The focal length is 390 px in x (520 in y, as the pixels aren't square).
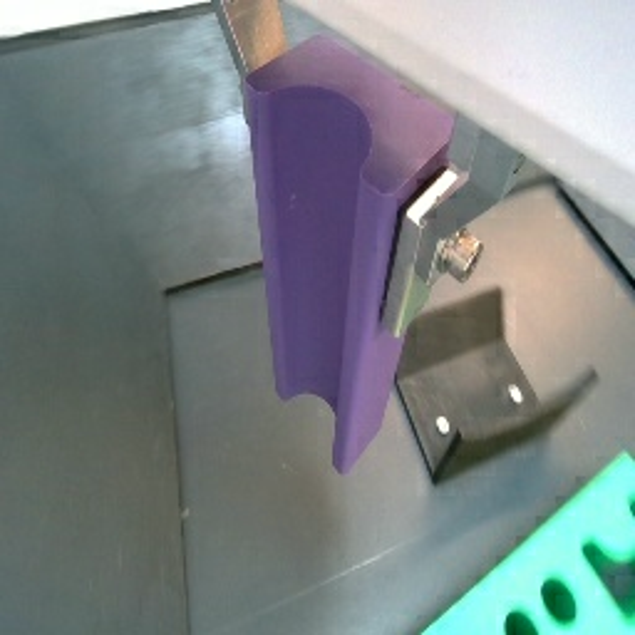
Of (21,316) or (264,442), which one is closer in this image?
(21,316)

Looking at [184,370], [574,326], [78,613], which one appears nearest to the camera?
[78,613]

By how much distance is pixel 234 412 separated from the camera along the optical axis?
1.172ft

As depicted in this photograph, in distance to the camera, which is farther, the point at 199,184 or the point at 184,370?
the point at 199,184

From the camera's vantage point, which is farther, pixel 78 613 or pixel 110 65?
pixel 110 65

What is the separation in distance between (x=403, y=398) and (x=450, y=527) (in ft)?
0.295

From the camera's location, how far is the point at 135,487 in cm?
29.0

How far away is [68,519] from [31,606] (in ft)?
0.130

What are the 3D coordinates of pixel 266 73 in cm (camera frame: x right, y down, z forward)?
(-1.5, -6.3, 13.1)

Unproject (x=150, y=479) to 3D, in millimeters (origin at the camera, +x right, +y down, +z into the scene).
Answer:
(-125, 94, 302)

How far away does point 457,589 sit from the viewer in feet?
0.960

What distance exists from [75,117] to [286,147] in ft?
1.141

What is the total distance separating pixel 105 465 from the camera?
0.280m

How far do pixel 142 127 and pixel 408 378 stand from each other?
32.4 centimetres

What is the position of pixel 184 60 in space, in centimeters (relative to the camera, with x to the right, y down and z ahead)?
(-13.0, -20.2, 40.0)

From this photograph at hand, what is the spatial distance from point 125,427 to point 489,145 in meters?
0.301

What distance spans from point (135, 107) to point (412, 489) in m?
0.384

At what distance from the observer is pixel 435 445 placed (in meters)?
0.337

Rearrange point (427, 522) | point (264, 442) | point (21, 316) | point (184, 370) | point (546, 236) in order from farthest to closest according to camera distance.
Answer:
point (546, 236) > point (184, 370) > point (264, 442) > point (427, 522) > point (21, 316)

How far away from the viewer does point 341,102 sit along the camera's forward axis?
0.126 m

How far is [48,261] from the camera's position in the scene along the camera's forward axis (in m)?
0.317

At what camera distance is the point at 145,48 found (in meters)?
0.400

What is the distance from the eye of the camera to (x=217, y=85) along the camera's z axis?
0.403 m
